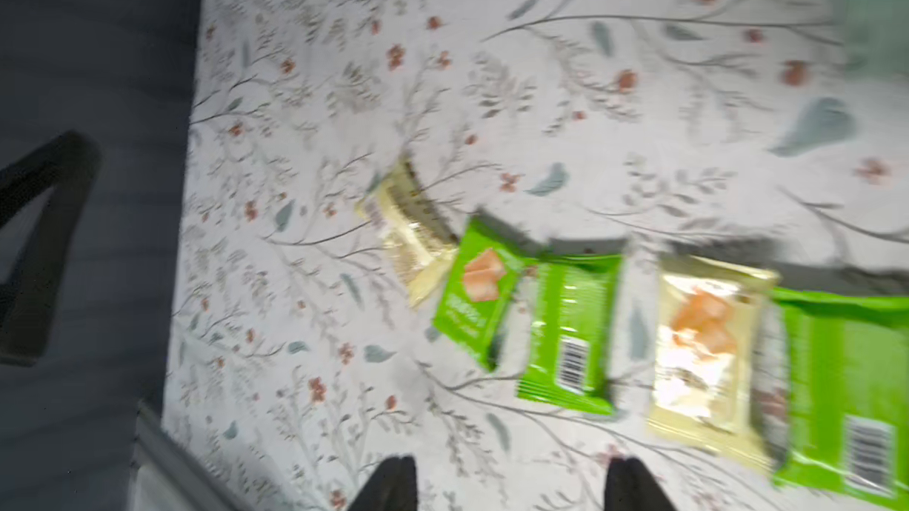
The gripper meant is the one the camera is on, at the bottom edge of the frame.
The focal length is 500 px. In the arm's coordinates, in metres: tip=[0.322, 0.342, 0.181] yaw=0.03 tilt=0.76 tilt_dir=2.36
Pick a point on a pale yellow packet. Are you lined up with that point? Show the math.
Pale yellow packet: at (711, 292)
Going straight down, the gripper lands at: (704, 342)
Gap right in the image ≈ 0.003 m
Gap up in the image ≈ 0.020 m
Image right, in the arm's axes = (cos(yaw), sin(yaw)) = (cos(0.03), sin(0.03)) = (1.000, 0.030)
Image up, in the arm's axes = (-sin(yaw), cos(yaw)) = (-0.030, 1.000)
Move = gap right · image right + gap up · image up = 0.003 · (1.000, 0.030) + 0.020 · (-0.030, 1.000) = (0.002, 0.020) m
New position = tip + move = (0.322, 0.342) + (0.002, 0.020) = (0.324, 0.362) m
Distance to move = √(0.002² + 0.020²) = 0.02010 m
Lined up (within 0.02 m)? 0.02010 ≥ 0.02, so no
